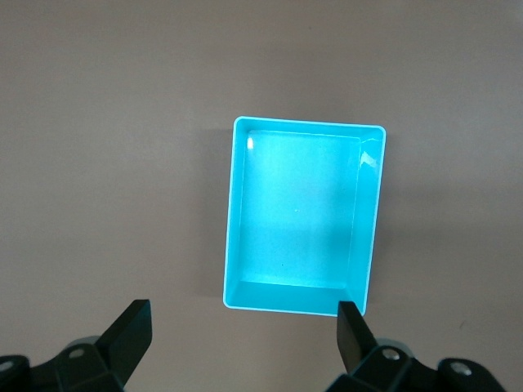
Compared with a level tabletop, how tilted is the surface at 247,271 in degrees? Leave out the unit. 3
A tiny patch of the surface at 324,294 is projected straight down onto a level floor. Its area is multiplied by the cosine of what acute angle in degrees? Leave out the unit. 86
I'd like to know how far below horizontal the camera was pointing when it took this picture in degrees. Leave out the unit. 84
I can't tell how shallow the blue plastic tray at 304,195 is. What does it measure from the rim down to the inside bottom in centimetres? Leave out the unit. 9.4
